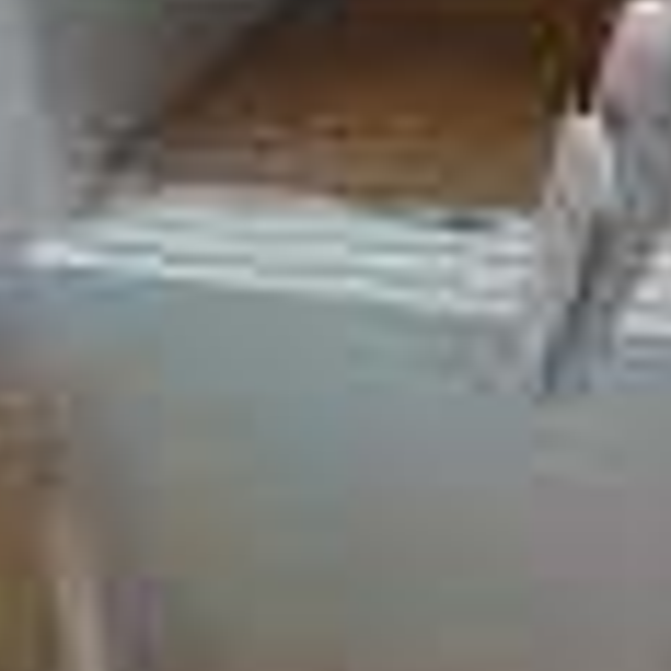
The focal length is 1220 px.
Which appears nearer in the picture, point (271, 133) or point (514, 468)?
point (514, 468)

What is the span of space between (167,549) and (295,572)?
0.050m

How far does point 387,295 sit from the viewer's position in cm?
38.6

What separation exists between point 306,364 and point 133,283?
0.064m

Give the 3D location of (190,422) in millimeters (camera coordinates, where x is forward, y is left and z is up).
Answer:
(421, 50, -30)

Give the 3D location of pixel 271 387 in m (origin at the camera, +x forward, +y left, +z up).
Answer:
(0.404, 0.021, -0.017)

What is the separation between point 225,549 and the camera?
444mm

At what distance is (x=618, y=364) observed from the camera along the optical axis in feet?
1.219

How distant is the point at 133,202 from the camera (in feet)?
1.427

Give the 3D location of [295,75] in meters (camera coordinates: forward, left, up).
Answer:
(0.498, 0.017, 0.107)

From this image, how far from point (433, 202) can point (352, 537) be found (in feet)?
0.392

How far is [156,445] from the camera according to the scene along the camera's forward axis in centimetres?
43.0

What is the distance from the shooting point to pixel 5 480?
34.2 centimetres

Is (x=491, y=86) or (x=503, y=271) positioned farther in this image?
(x=491, y=86)

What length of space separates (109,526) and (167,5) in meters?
0.202

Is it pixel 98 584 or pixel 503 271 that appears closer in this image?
pixel 503 271

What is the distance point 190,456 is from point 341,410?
0.062 meters

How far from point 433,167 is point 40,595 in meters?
0.193

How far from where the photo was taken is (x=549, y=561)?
406 millimetres

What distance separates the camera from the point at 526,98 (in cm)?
46.3

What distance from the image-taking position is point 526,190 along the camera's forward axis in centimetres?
40.5
